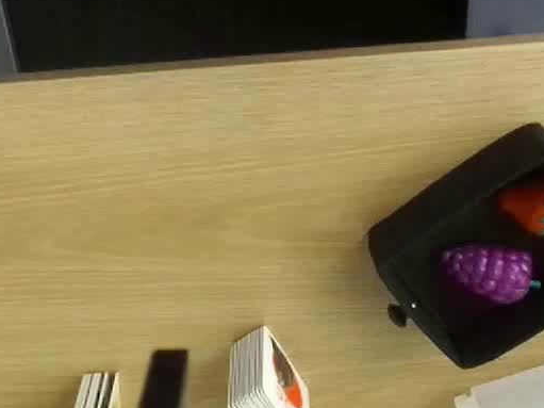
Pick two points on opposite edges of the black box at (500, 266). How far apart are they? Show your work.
Real span ~ 15.8 cm
Endpoints: (441, 178), (542, 329)
Span in the image = sqrt((542 - 441)**2 + (329 - 178)**2) = 182 px
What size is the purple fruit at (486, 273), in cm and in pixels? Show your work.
Real span ~ 7.2 cm
Endpoints: (444, 268), (530, 279)
Span in the image = sqrt((530 - 444)**2 + (279 - 268)**2) = 87 px
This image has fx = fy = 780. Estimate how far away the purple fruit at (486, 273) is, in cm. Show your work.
Depth = focal length * real span / span in the image = 780 * 7.2 / 87 = 64.6 cm
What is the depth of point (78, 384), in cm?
78.0
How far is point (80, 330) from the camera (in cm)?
74.5
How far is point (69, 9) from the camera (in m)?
1.349
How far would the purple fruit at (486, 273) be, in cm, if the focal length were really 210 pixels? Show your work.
Depth = focal length * real span / span in the image = 210 * 7.2 / 87 = 17.4 cm
